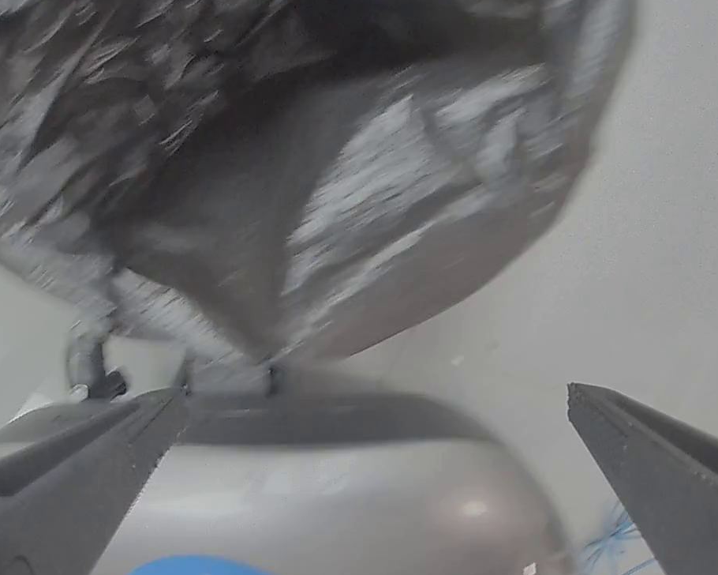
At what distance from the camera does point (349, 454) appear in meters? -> about 0.185 m
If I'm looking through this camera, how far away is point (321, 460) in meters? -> about 0.181 m
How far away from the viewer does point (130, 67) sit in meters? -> about 0.124 m
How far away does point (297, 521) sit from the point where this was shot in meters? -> about 0.169 m
